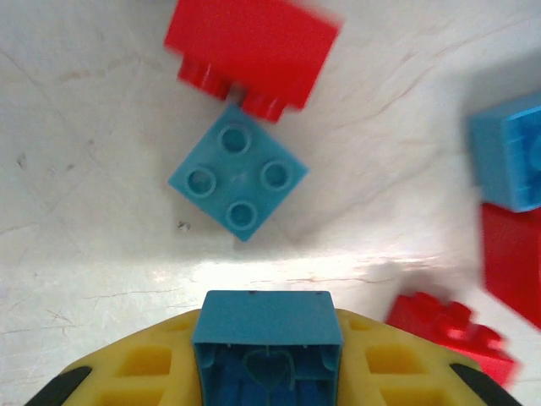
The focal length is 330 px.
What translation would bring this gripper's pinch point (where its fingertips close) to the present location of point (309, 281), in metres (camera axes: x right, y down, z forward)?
(0.017, -0.004, 0.041)

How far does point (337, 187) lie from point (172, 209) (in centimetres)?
6.2

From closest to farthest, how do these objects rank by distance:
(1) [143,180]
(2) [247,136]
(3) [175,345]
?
(3) [175,345] → (2) [247,136] → (1) [143,180]

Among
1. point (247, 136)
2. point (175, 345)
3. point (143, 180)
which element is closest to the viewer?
point (175, 345)

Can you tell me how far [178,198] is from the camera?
0.12 m

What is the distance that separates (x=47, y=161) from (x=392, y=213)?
12.9 centimetres

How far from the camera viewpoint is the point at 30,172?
0.385 ft

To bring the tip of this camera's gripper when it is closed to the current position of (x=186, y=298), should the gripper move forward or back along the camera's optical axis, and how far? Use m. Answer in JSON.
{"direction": "forward", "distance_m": 0.040}

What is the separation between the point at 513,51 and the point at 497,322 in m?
0.11

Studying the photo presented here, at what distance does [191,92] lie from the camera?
0.11 meters

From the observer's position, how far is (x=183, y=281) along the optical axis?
131 mm

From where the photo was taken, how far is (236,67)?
0.07 m

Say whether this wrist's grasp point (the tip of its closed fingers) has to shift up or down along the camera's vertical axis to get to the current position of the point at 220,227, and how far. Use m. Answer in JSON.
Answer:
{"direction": "up", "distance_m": 0.026}

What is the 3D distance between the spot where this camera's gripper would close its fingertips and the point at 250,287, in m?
0.04

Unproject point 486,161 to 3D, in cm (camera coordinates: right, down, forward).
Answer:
(7.6, -1.5, 11.3)

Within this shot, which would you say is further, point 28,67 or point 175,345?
point 28,67

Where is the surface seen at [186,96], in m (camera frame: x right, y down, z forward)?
(-0.027, -0.037, 0.114)

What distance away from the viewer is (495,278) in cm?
12.7

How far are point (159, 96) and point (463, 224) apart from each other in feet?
0.41

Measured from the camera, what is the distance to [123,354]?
69 mm

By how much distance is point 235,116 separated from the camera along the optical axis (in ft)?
0.32

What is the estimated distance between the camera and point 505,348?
0.15 m

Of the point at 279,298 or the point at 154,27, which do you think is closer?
the point at 279,298

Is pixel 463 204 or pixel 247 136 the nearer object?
pixel 247 136

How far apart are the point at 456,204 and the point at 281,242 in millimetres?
70

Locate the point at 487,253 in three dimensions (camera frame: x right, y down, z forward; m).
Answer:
(0.087, 0.019, 0.129)
